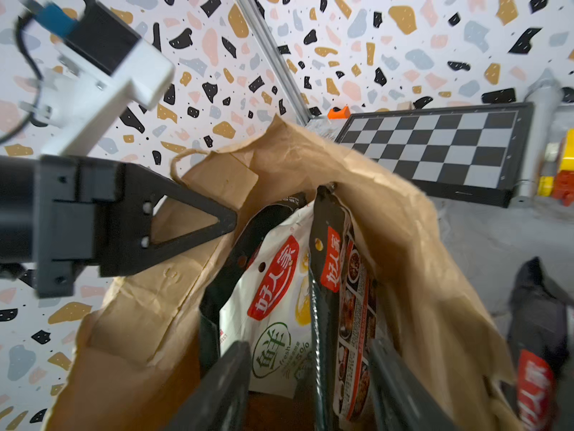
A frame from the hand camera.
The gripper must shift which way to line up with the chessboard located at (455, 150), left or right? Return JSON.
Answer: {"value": "right"}
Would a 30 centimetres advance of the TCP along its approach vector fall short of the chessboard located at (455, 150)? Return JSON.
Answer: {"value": true}
